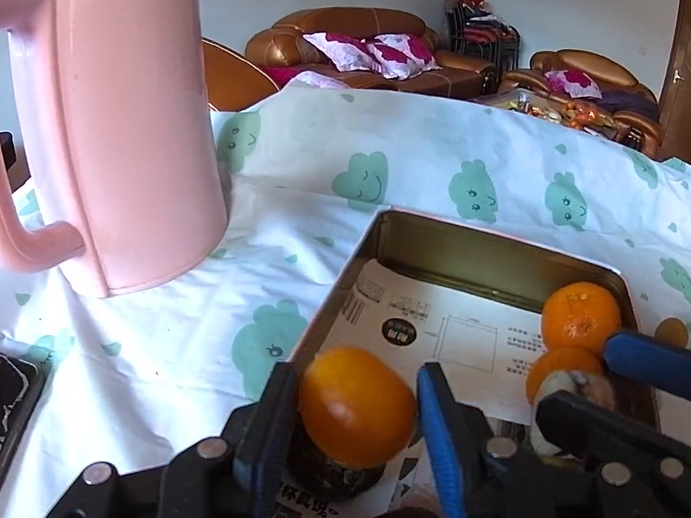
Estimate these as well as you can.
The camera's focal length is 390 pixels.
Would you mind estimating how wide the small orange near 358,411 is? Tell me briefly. About 0.035 metres across.
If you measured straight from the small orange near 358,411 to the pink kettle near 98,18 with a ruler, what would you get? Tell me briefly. 0.206 metres
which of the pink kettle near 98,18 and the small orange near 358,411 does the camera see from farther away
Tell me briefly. The farther one is the pink kettle.
